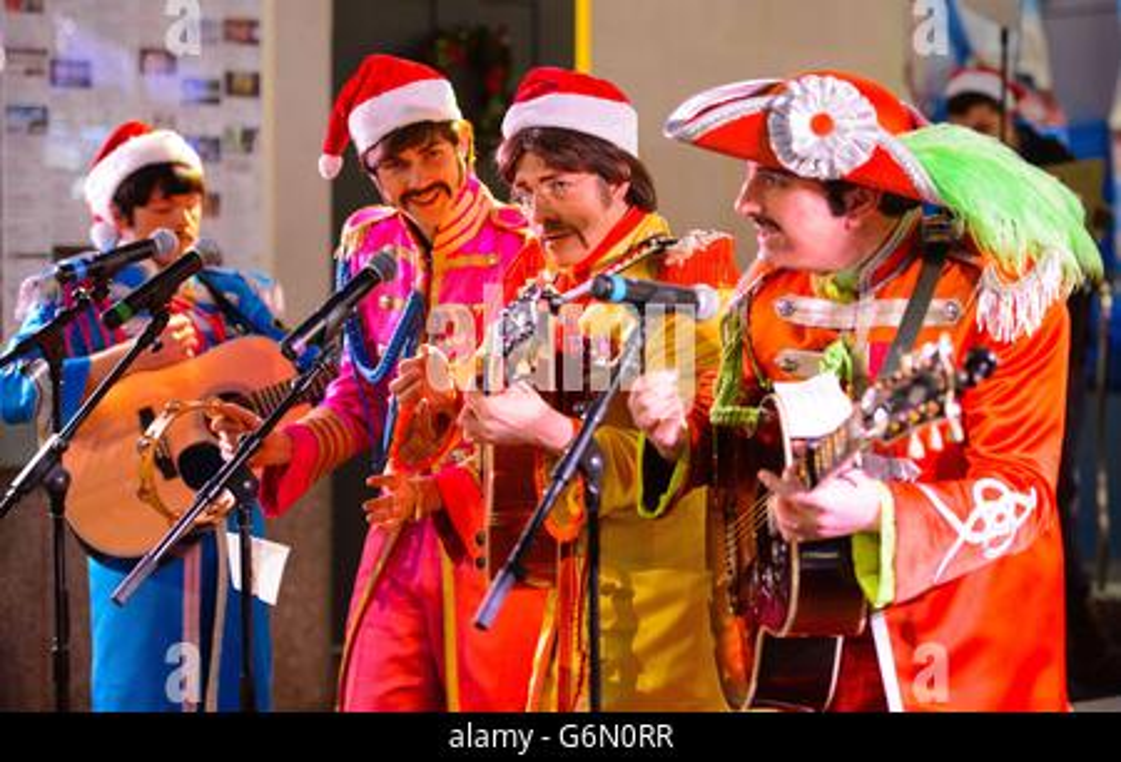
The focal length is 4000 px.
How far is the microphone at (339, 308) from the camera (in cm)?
596.1
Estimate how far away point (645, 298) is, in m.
5.395
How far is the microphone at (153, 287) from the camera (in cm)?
669.1
